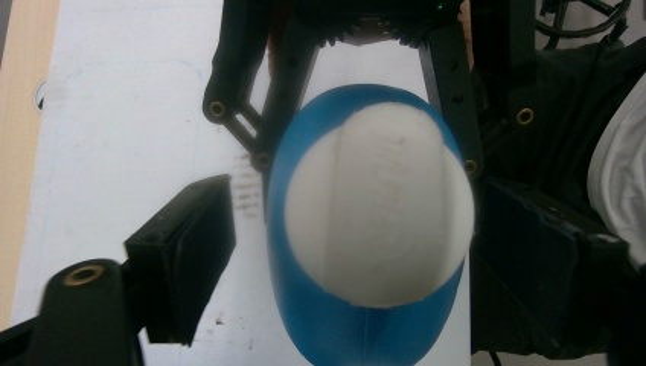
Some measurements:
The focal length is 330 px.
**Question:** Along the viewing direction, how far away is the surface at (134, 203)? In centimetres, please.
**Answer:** 37.3 cm

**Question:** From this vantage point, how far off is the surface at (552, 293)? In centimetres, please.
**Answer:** 6.8 cm

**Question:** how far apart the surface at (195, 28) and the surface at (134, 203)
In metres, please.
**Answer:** 0.220 m

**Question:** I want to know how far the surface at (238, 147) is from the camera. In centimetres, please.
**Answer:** 36.9 cm

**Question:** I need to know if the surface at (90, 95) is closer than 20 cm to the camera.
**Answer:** nope

